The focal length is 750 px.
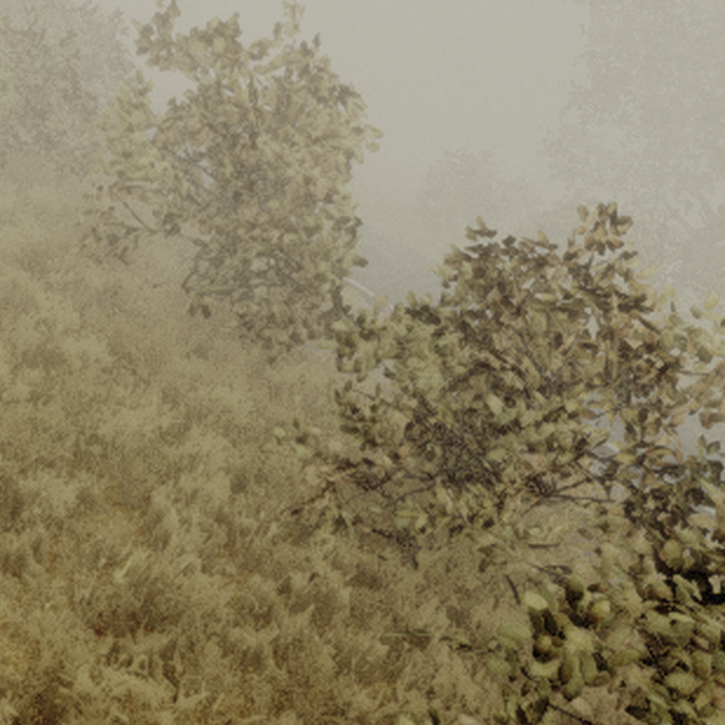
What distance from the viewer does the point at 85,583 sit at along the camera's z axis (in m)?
4.11

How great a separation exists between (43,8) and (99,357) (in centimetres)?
1069

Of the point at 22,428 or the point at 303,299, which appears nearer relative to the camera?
the point at 22,428

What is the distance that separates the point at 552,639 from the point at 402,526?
124 inches

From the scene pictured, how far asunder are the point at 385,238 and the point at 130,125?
1371 cm

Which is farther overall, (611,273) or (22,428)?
(611,273)

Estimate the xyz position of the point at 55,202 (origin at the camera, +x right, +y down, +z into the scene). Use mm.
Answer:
(-4324, -2249, 9860)

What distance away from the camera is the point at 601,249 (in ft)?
16.6

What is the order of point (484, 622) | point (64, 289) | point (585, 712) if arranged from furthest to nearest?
point (64, 289) > point (484, 622) > point (585, 712)

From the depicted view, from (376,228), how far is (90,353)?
55.2ft

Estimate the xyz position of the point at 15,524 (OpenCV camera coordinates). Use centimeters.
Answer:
(-206, 95, 419)

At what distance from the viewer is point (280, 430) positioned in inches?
228

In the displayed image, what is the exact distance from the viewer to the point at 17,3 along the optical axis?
1619 cm

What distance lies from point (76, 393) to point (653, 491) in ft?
12.9

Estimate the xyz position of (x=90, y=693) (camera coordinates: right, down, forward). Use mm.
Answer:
(-1212, 1451, 3215)

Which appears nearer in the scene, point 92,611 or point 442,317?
point 92,611

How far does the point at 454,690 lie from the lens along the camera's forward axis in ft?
14.7

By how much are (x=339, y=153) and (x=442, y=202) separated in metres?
21.1

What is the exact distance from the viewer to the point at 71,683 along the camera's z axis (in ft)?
10.5

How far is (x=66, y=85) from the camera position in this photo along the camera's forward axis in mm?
10863

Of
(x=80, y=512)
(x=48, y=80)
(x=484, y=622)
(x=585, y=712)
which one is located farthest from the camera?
(x=48, y=80)

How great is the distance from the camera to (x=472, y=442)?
5.62 metres

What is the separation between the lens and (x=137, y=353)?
656 centimetres
